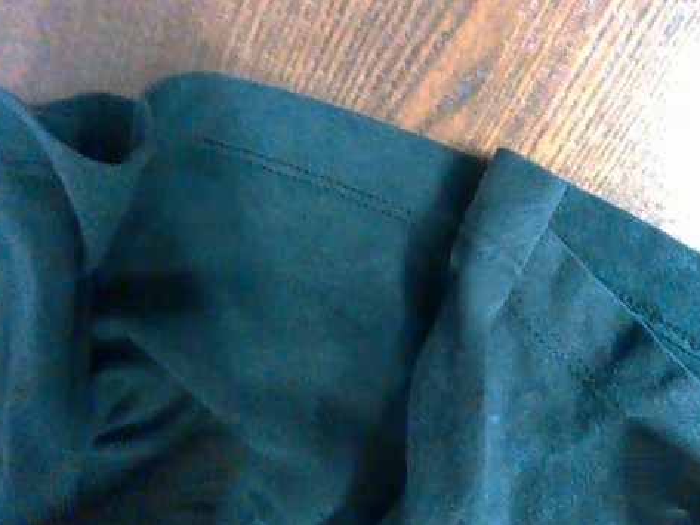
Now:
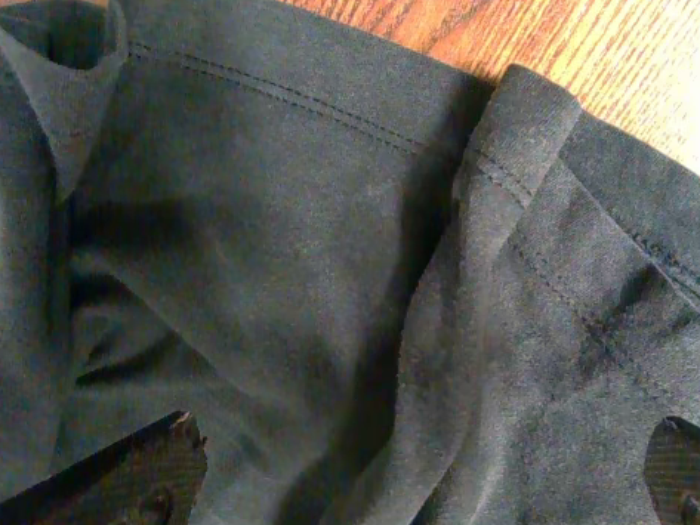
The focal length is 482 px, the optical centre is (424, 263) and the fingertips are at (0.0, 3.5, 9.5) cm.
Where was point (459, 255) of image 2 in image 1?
[460, 322]
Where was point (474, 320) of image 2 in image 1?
[476, 380]
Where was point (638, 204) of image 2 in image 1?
[623, 266]
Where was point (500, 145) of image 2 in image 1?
[494, 222]
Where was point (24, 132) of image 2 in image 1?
[58, 215]
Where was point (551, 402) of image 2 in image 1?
[551, 454]
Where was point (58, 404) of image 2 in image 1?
[76, 464]
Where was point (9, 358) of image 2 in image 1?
[32, 422]
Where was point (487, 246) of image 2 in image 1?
[486, 313]
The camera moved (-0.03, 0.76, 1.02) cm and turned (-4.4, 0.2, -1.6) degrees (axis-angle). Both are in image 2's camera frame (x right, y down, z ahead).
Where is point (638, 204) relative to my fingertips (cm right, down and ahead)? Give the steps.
Match in image 1: (623, 266)
Lens distortion: small
Corrected for the turn = (623, 266) rotated by (4.4, -0.2, 1.6) degrees = (622, 235)
Shift in y = 235 - 204 = 31 px
Pixels from centre = 235 - 263 = -28 px
Depth = (focal length × move down - pixels from centre × move ahead) / shift = (482 × 0.76 - (-28) × 1.02) / 31 = (366.32 - (-28.56)) / 31 = 394.88 / 31 = 12.7 cm
Right of the camera = (x - centre x) × depth / focal length = (638 - 424) × 12.7 / 482 = 5.6 cm
Down from the camera = (y - centre y) × depth / focal length = (204 - 263) × 12.7 / 482 = -1.6 cm
From the fingertips = (right, down, depth) - fingertips = (5.6, -1.6, 12.7) - (0.0, 3.5, 9.5) = (5.6, -5.1, 3.2) cm
Would the fingertips close on that exact spot? no
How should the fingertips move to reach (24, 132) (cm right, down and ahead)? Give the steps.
Match in image 1: (58, 215)
Lens distortion: small
Corrected for the turn = (58, 215) rotated by (4.4, -0.2, 1.6) degrees = (53, 167)
Shift in y = 167 - 132 = 35 px
Pixels from centre = 167 - 263 = -96 px
Depth = (focal length × move down - pixels from centre × move ahead) / shift = (482 × 0.76 - (-96) × 1.02) / 35 = (366.32 - (-97.92)) / 35 = 464.24 / 35 = 13.3 cm
Right of the camera ≈ -11.2 cm
Down from the camera ≈ -3.7 cm
From the fingertips = (right, down, depth) - fingertips = (-11.2, -3.7, 13.3) - (0.0, 3.5, 9.5) = (-11.2, -7.2, 3.8) cm
Would the fingertips close on that exact spot? no
